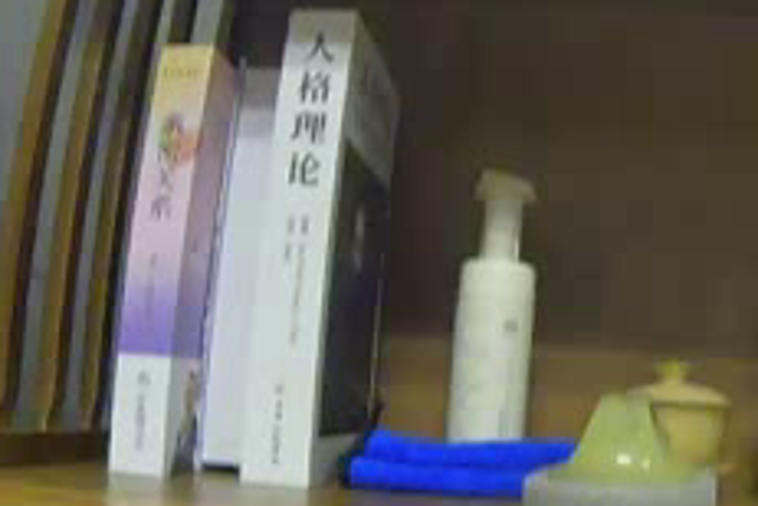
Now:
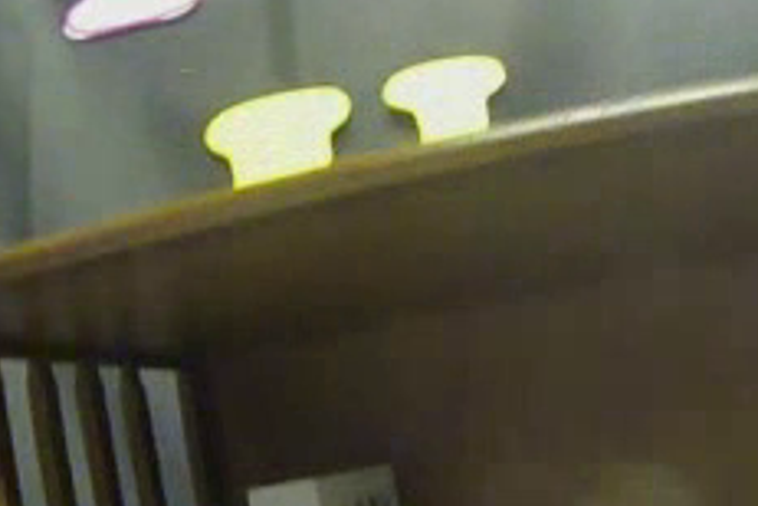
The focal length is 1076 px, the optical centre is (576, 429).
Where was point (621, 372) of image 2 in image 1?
[631, 85]
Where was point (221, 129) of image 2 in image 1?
out of view
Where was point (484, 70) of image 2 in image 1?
out of view
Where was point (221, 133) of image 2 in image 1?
out of view
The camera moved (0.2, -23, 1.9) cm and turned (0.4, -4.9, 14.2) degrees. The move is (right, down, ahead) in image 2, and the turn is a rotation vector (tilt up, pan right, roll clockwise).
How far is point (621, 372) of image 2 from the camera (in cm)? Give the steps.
In image 1: (631, 85)
Lens distortion: too large to triangulate
Depth ≈ 67.9 cm
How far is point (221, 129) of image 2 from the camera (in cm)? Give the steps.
In image 1: out of view, so can't triangulate
Depth ≈ 109.2 cm
